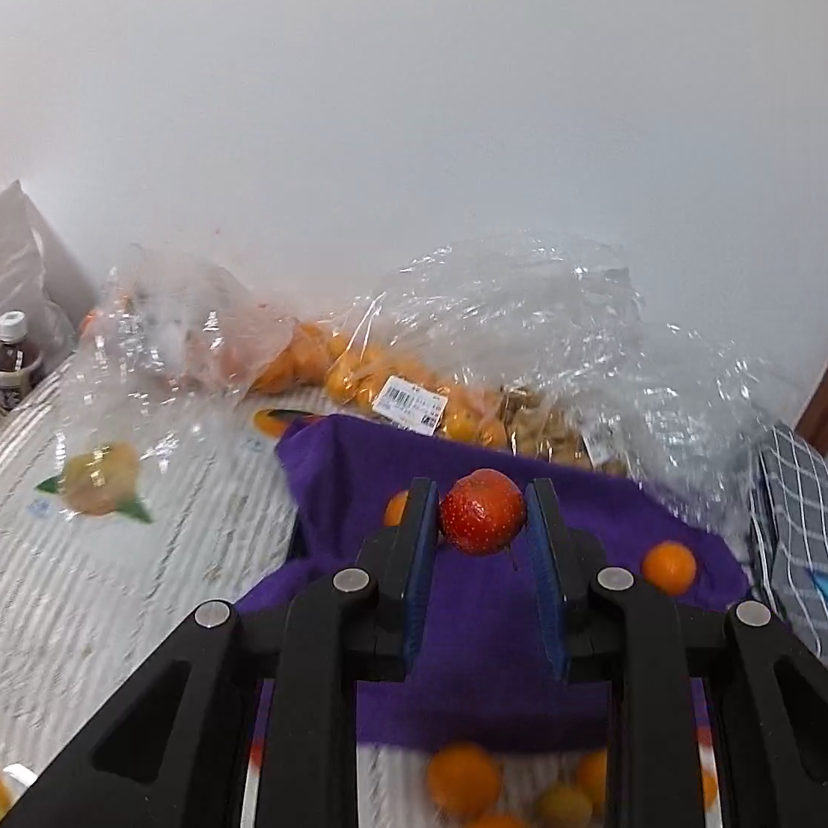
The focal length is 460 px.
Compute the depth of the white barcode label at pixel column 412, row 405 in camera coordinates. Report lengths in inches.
15.4 inches, roughly.

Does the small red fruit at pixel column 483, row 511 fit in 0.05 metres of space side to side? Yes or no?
yes

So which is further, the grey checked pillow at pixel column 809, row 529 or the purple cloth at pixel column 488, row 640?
The grey checked pillow is farther.

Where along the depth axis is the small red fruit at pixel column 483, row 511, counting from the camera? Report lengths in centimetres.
It's 10.9 centimetres away.

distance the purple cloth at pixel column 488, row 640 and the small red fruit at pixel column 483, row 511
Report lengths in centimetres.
I get 17.2 centimetres.

